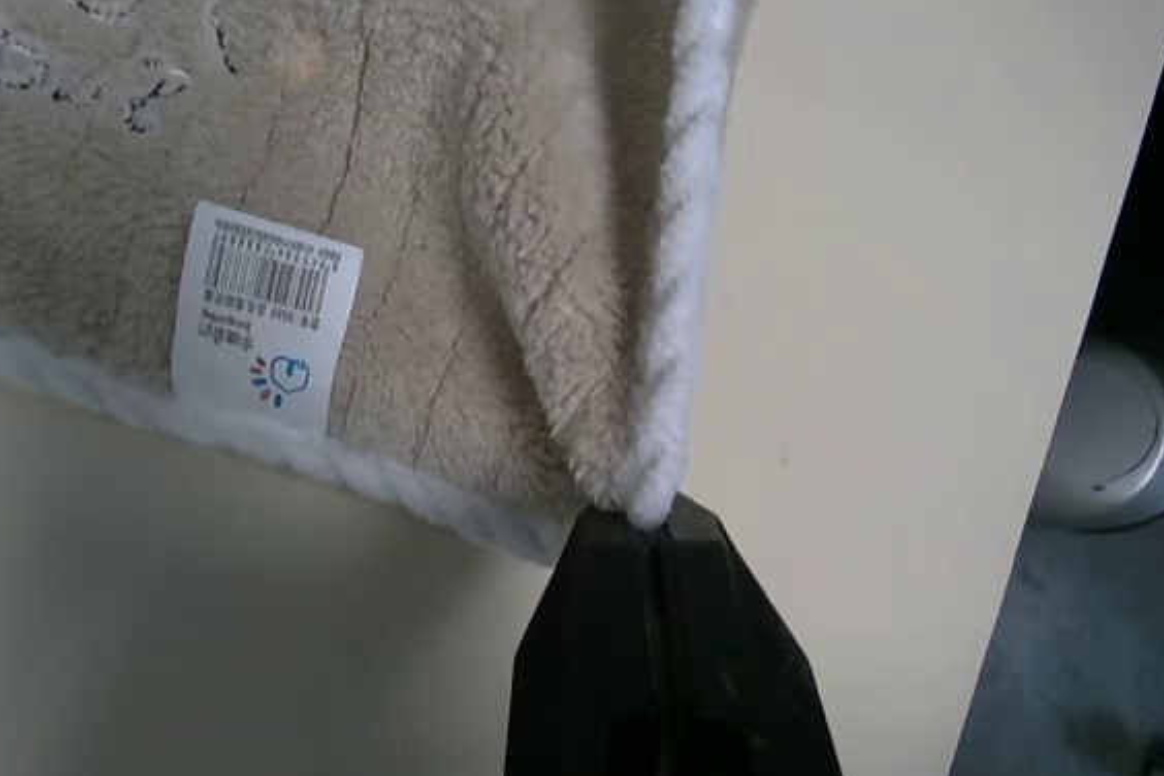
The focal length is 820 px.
[request] Find the distance between the small white label and the camera. Roughly is fine. Say it as you would aloud.
[reply] twelve centimetres
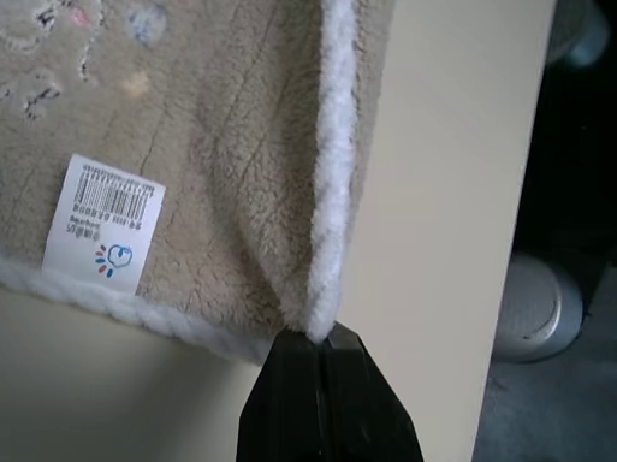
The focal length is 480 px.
[request] Find the distance between the towel and the camera. Roughly is fine. Say it as you would aloud.
[reply] thirteen centimetres
